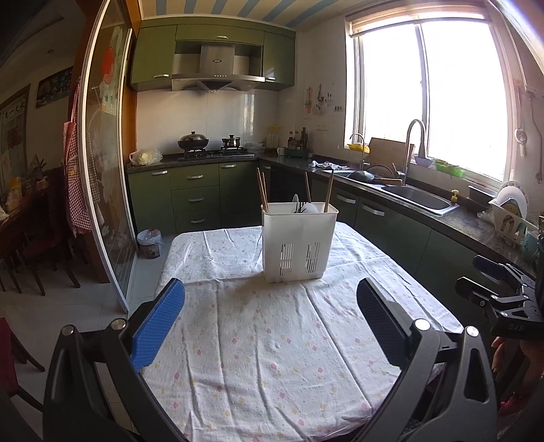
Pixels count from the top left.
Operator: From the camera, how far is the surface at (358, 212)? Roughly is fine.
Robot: 96 cm or so.
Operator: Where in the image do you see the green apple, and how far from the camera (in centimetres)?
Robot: I can't tell, because I don't see any green apple.
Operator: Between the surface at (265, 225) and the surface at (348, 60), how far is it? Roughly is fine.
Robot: It comes to 189 cm.
